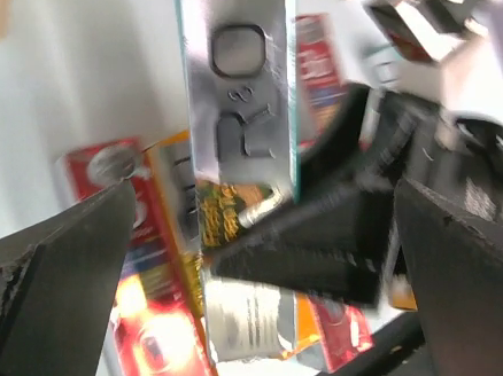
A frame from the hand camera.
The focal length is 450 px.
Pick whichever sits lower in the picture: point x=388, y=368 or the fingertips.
point x=388, y=368

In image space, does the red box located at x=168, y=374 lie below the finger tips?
yes

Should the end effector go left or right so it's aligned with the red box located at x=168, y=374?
left

